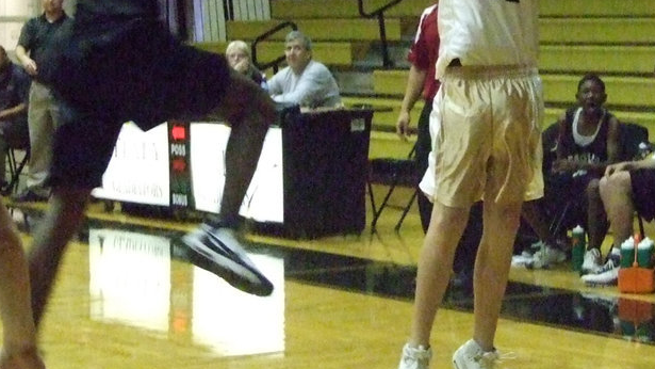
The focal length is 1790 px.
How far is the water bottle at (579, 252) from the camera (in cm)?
1059.4
